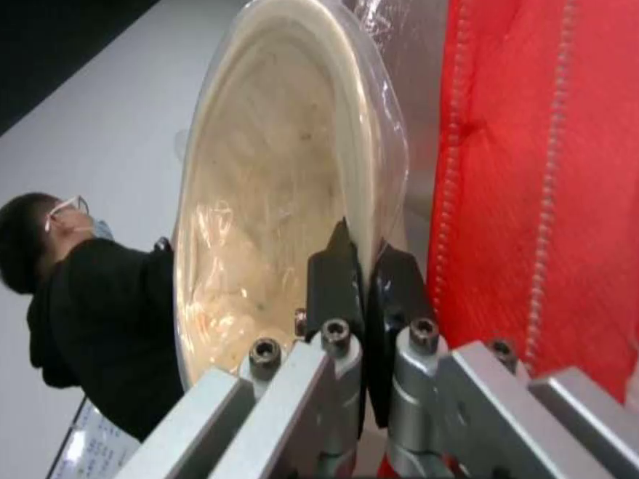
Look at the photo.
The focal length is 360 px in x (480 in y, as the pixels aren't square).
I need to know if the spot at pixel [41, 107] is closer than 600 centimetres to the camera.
Yep
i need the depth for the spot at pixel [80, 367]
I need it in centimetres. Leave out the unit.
77.0
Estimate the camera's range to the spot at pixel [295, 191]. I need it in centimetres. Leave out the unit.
18.4
